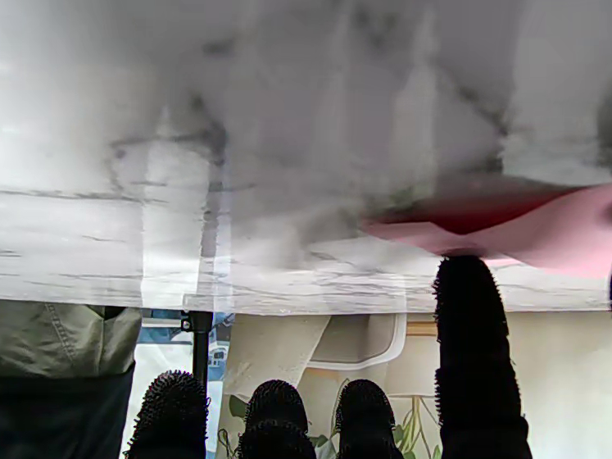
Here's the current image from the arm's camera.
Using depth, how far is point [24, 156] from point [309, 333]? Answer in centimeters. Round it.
57 centimeters.

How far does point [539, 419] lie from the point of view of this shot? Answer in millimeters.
413 millimeters.

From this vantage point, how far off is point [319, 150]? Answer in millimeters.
65 millimeters.

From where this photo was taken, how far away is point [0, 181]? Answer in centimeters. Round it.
9 centimeters.

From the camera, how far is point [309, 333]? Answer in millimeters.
622 millimeters.

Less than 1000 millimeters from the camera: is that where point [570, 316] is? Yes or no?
Yes.

